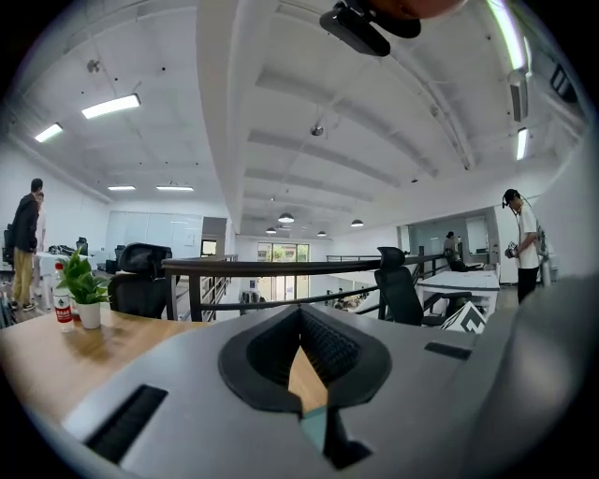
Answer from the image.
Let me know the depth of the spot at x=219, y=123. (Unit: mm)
Depth: 946 millimetres.

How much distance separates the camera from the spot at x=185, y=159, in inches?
129.0 inches, roughly.

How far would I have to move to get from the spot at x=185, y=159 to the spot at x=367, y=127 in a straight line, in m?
Straight line: 4.912 metres.

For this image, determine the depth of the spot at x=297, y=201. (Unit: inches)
Close to 249.3 inches.

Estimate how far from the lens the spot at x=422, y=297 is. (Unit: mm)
The camera is 1107 millimetres from the spot at x=422, y=297.

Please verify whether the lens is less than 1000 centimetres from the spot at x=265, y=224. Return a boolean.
True

